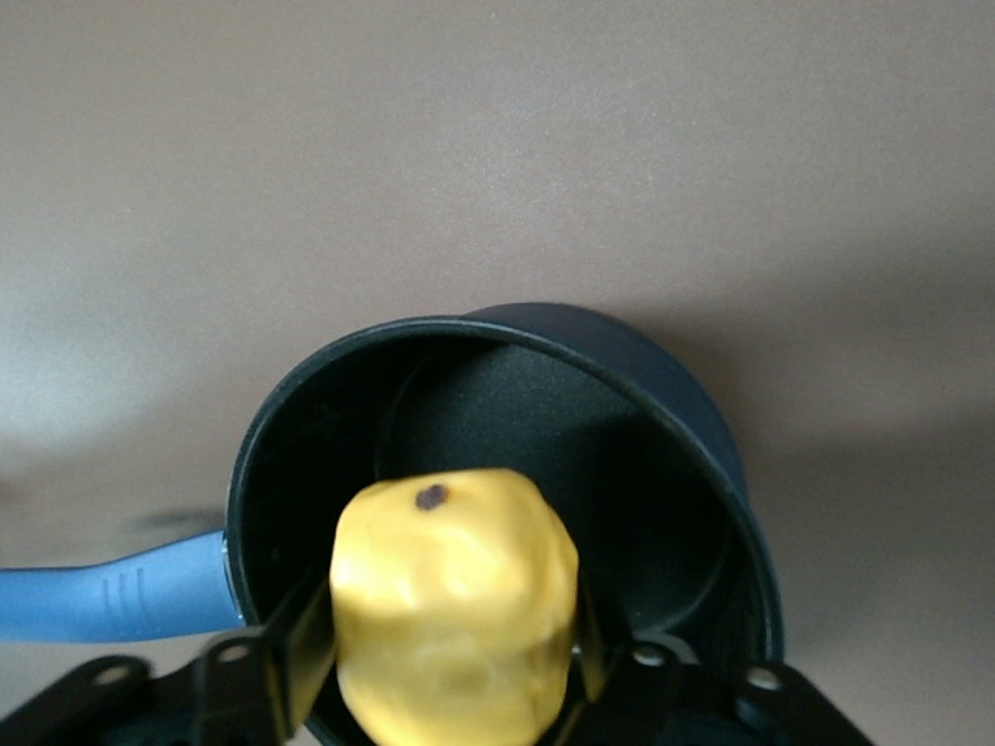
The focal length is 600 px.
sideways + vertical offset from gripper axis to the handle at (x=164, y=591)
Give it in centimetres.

13.5 centimetres left, 4.5 centimetres down

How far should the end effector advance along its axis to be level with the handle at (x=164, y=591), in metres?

around 0.093 metres

